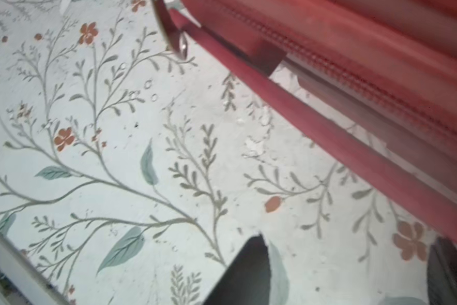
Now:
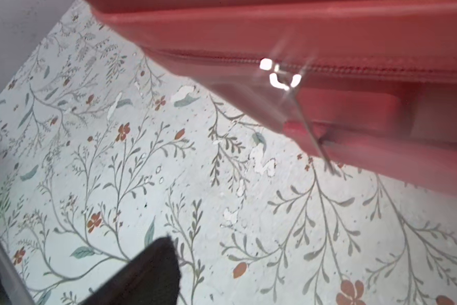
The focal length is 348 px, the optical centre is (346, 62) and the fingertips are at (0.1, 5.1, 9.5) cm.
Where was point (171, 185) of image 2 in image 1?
[169, 104]
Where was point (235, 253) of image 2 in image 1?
[266, 186]
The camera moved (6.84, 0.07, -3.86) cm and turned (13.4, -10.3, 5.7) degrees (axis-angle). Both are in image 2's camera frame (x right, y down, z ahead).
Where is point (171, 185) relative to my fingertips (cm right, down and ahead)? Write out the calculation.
Same point in image 1: (169, 104)
Lens distortion: small
Without the rotation = (169, 104) rotated by (-13.4, 10.3, -5.7) degrees = (243, 199)
Disparity in x = 243 - 171 = 72 px
Pixels from centre = 243 - 346 = -103 px
Depth = (focal length * move right - pixels from centre * move ahead) / disparity = (348 * 6.84 - (-103) * (-3.86)) / 72 = (2380.32 - 397.58) / 72 = 1982.74 / 72 = 27.5 cm
Right of the camera: about -13.8 cm
Down from the camera: about 9.0 cm
From the fingertips = (right, down, depth) - fingertips = (-13.8, 9.0, 27.5) - (0.1, 5.1, 9.5) = (-13.9, 3.9, 18.0) cm
Would closing now pinch that exact spot? no
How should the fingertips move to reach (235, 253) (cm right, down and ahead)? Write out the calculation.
Same point in image 1: (266, 186)
Lens distortion: small
Without the rotation = (266, 186) rotated by (-13.4, 10.3, -5.7) degrees = (342, 289)
Disparity in x = 342 - 235 = 107 px
Pixels from centre = 342 - 346 = -4 px
Depth = (focal length * move right - pixels from centre * move ahead) / disparity = (348 * 6.84 - (-4) * (-3.86)) / 107 = (2380.32 - 15.44) / 107 = 2364.88 / 107 = 22.1 cm
Right of the camera: about -7.1 cm
Down from the camera: about 11.3 cm
From the fingertips = (right, down, depth) - fingertips = (-7.1, 11.3, 22.1) - (0.1, 5.1, 9.5) = (-7.2, 6.2, 12.6) cm
Would closing now pinch that exact spot? no
